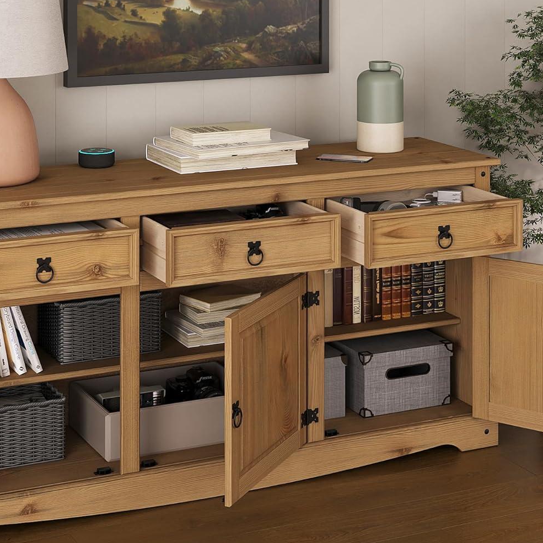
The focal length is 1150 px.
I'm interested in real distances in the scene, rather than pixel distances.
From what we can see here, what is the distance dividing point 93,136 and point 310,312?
769mm

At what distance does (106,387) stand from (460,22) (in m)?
1.56

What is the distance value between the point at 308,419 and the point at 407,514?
14.8 inches

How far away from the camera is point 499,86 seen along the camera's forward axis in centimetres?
371

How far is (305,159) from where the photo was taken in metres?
3.16

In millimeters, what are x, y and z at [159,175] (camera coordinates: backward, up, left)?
(-2907, 242, 282)

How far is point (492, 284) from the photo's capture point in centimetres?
324

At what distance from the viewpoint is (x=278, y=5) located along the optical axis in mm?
3337

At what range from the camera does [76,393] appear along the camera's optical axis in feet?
10.2

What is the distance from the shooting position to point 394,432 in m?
3.24

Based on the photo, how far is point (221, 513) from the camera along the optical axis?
2939 mm

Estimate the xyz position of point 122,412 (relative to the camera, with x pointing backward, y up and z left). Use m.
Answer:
(-2.87, -0.35, 0.37)

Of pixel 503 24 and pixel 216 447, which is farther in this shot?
pixel 503 24

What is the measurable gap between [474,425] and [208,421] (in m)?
0.80

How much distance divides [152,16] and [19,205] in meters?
0.81

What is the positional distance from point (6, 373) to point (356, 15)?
151 cm

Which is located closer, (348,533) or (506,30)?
(348,533)

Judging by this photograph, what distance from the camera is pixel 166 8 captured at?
319cm

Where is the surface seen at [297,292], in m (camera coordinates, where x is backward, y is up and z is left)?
(-2.97, -0.05, -0.07)

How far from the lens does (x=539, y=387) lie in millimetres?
3201
